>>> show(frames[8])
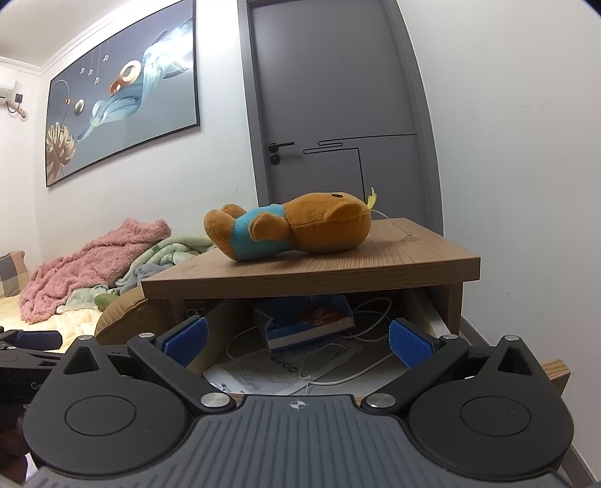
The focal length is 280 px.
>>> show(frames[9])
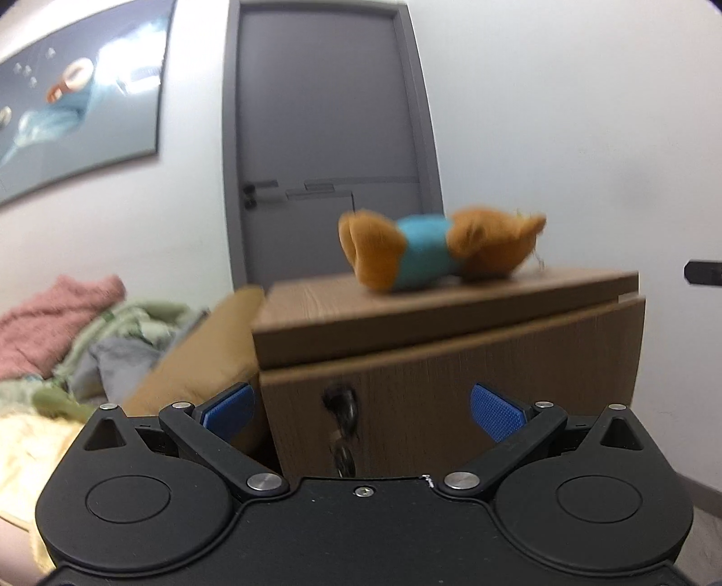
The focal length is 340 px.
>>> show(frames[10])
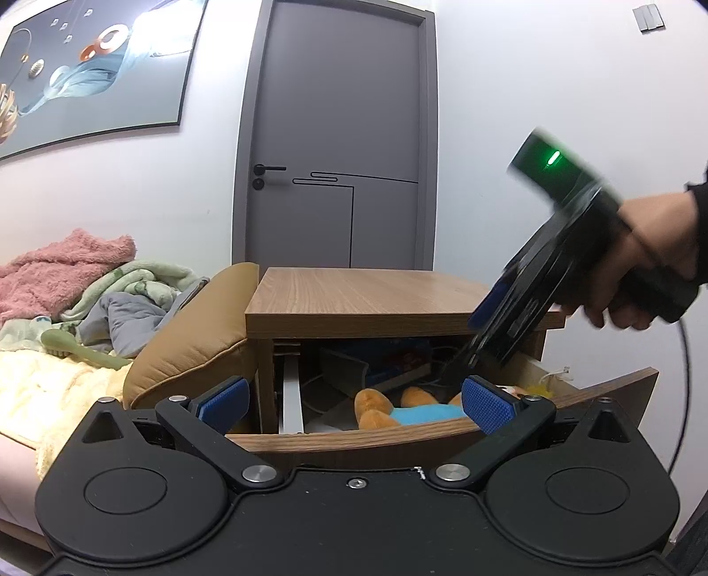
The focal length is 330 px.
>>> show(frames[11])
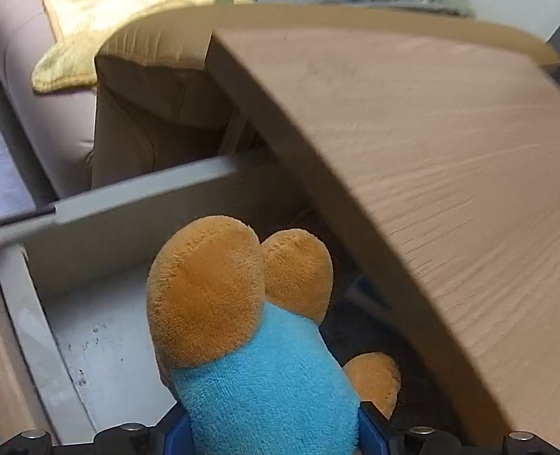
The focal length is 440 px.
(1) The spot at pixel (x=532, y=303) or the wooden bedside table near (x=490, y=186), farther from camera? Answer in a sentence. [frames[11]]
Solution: Checking the spot at pixel (x=532, y=303) against the wooden bedside table near (x=490, y=186), the farther from the camera turns out to be the wooden bedside table near (x=490, y=186).
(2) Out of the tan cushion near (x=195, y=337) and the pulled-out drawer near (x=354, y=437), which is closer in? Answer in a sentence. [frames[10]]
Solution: Of the pulled-out drawer near (x=354, y=437) and the tan cushion near (x=195, y=337), the one nearer the lens is the pulled-out drawer.
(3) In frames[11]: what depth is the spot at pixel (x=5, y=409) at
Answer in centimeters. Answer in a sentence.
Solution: The z-distance from the camera to the spot at pixel (x=5, y=409) is 12.0 centimeters.
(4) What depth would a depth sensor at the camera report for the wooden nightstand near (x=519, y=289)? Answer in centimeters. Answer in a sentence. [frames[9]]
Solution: The z-distance from the camera to the wooden nightstand near (x=519, y=289) is 26.4 centimeters.
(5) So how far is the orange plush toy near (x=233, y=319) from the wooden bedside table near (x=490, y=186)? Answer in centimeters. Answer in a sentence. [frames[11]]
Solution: From the orange plush toy near (x=233, y=319) to the wooden bedside table near (x=490, y=186) it is 18.1 centimeters.
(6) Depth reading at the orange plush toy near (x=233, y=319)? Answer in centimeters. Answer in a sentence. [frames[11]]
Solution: The camera depth at the orange plush toy near (x=233, y=319) is 12.0 centimeters.
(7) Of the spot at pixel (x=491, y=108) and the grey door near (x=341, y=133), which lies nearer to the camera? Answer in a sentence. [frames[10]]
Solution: Of the two, the spot at pixel (x=491, y=108) and the grey door near (x=341, y=133), the one nearest the camera is the spot at pixel (x=491, y=108).
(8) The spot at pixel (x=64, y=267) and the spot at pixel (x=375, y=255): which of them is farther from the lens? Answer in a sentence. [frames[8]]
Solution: Looking at the spot at pixel (x=64, y=267) and the spot at pixel (x=375, y=255), the one further back is the spot at pixel (x=64, y=267).
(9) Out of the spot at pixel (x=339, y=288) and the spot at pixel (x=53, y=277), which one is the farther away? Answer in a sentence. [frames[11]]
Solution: Seen from the camera, of the spot at pixel (x=339, y=288) and the spot at pixel (x=53, y=277) the further one is the spot at pixel (x=339, y=288).
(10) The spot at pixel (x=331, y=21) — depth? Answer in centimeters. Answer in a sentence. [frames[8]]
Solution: The spot at pixel (x=331, y=21) sits 121.9 centimeters from the camera.
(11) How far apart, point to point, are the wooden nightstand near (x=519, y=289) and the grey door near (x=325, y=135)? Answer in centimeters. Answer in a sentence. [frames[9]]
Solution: The real-world distance between the wooden nightstand near (x=519, y=289) and the grey door near (x=325, y=135) is approximately 132.8 centimeters.
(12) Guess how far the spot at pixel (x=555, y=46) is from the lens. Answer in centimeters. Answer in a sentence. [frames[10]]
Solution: From the lens, the spot at pixel (x=555, y=46) is about 68.7 centimeters away.
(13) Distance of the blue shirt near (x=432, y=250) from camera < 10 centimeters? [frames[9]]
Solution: no
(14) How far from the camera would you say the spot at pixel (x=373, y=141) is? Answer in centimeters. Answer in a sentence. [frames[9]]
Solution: Looking through the camera, the spot at pixel (x=373, y=141) is about 141.3 centimeters away.
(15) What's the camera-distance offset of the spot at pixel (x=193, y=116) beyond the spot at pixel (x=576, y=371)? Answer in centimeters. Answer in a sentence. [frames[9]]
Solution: The distance from the camera to the spot at pixel (x=193, y=116) exceeds that to the spot at pixel (x=576, y=371) by 83.9 centimeters.
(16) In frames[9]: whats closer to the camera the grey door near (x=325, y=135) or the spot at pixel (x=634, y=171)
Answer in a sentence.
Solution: Of the grey door near (x=325, y=135) and the spot at pixel (x=634, y=171), the camera is closer to the spot at pixel (x=634, y=171).
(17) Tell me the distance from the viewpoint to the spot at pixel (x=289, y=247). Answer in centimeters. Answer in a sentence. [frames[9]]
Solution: The distance between the camera and the spot at pixel (x=289, y=247) comes out to 135.0 centimeters.
